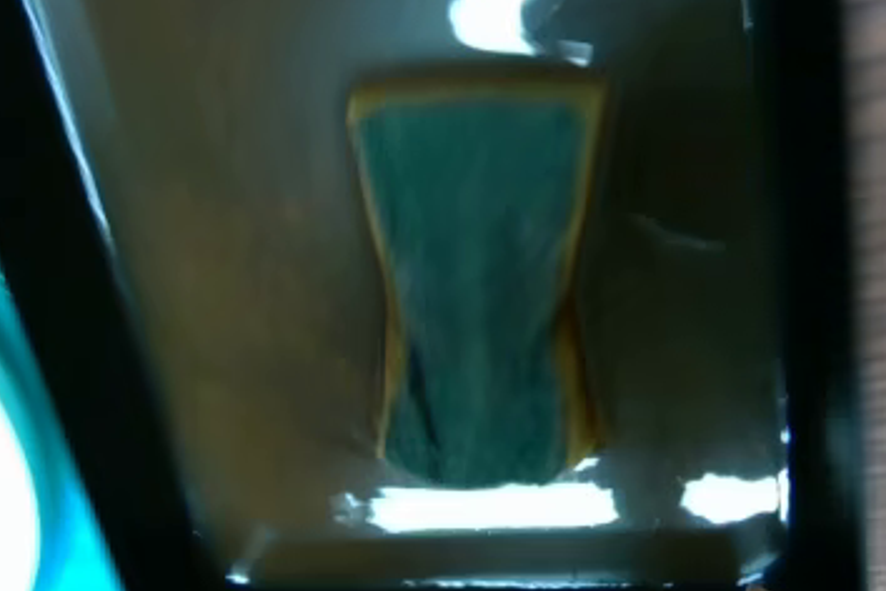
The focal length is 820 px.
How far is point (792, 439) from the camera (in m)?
0.202
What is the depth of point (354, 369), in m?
0.231
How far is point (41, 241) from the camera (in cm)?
22.0
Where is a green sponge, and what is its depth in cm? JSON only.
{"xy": [476, 138], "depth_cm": 17.1}
